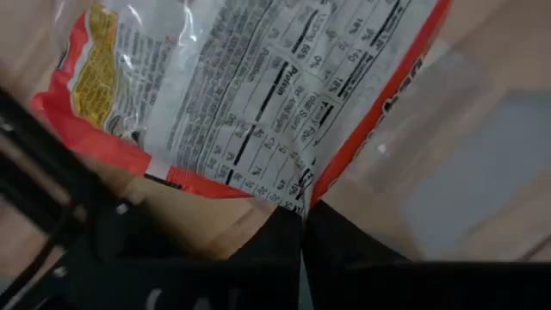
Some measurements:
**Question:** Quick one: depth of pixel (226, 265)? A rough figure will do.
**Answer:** About 4 centimetres.

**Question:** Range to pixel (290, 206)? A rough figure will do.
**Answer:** 9 centimetres, roughly.

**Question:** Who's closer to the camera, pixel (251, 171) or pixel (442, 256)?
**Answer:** Pixel (251, 171), it seems.

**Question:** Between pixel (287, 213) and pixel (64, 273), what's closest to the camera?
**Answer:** The closer one is pixel (287, 213).

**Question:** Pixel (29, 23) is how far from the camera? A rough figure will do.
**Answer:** About 22 centimetres.

